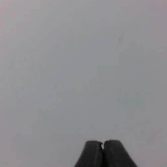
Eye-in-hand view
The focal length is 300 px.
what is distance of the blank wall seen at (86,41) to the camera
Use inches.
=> 22.4
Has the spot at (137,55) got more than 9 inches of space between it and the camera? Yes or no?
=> yes
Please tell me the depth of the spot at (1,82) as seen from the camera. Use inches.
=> 26.0
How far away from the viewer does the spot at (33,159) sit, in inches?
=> 28.3
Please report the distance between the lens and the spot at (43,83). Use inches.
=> 24.9
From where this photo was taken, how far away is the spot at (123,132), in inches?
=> 24.6
